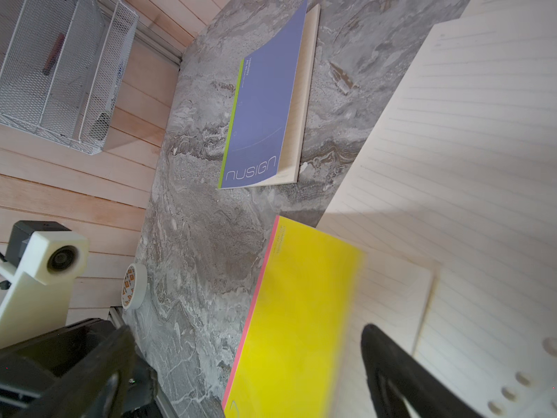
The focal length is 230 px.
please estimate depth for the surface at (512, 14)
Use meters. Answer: 0.173m
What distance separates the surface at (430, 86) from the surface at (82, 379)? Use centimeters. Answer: 25.8cm
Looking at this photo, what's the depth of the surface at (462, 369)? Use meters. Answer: 0.152m
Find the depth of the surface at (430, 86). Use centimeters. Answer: 19.7cm
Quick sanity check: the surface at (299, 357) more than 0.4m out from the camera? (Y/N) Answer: N
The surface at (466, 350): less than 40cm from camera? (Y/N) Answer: Y
